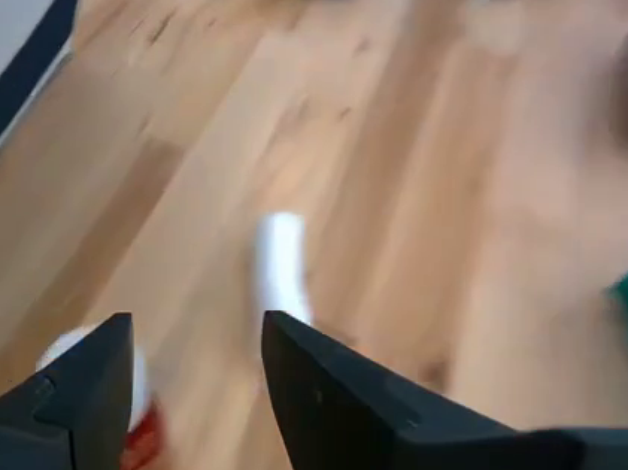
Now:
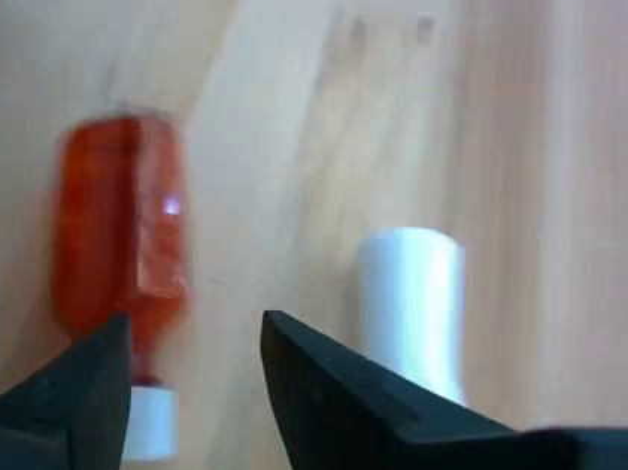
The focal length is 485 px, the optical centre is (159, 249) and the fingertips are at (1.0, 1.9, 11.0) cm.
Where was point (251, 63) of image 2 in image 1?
[232, 124]
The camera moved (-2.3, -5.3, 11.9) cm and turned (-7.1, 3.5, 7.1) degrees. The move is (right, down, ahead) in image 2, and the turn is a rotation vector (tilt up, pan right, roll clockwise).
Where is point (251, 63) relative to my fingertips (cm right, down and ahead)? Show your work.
Match in image 1: (232, 124)
Lens distortion: small
Without the rotation = (232, 124) rotated by (7.1, -3.5, -7.1) degrees = (184, 52)
Shift in x = 184 - 251 = -67 px
Pixels from centre = 184 - 159 = 25 px
Depth = (focal length · move right - pixels from centre · move ahead) / shift = (485 · (-2.3) - 25 · 11.9) / (-67) = (-1115.5 - 297.5) / (-67) = -1413 / (-67) = 21.1 cm
Right of the camera = (x - centre x) · depth / focal length = (251 - 159) · 21.1 / 485 = 4.0 cm
Down from the camera = (y - centre y) · depth / focal length = (63 - 249) · 21.1 / 485 = -8.1 cm
From the fingertips = (right, down, depth) - fingertips = (4.0, -8.1, 21.1) - (1.0, 1.9, 11.0) = (3.0, -10.0, 10.1) cm
Between the fingers? no
